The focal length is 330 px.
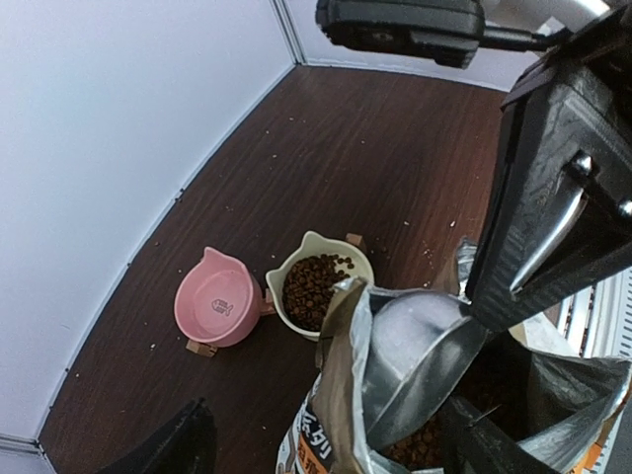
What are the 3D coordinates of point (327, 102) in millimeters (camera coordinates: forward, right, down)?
(680, 5, -315)

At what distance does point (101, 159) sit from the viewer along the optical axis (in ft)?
1.65

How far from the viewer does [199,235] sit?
57.4cm

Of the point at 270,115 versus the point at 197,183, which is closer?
the point at 197,183

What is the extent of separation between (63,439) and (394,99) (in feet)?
3.13

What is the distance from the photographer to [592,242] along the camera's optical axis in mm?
87

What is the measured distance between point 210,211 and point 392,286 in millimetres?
365

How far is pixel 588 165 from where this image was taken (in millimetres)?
72

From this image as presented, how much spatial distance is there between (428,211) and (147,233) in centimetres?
54.3

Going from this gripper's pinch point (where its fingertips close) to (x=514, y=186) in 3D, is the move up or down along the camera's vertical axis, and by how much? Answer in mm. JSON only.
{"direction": "up", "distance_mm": 71}

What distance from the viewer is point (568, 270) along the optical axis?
8.9 cm

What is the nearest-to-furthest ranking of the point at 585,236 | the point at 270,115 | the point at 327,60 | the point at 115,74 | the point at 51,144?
the point at 585,236 → the point at 51,144 → the point at 115,74 → the point at 270,115 → the point at 327,60

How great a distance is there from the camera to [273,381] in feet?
1.34

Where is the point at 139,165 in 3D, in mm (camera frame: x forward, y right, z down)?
(577, -367, -161)

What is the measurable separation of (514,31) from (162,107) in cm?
66.2

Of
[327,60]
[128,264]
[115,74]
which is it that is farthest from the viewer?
[327,60]

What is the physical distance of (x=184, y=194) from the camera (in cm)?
64.9

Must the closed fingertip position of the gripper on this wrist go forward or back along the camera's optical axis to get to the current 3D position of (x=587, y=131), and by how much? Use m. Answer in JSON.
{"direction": "back", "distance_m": 0.027}

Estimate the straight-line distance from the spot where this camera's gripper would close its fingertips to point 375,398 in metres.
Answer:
0.03

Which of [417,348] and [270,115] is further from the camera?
[270,115]

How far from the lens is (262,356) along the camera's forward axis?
42.9 centimetres

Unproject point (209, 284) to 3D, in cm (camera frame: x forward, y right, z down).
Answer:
(47.8, -17.3, 5.7)

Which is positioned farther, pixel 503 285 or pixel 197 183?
pixel 197 183

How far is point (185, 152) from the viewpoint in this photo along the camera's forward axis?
0.66 metres

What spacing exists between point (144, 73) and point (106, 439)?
0.66 meters

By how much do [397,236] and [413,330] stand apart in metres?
0.36

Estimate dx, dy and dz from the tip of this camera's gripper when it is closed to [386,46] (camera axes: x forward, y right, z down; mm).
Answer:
(8, 20, -123)
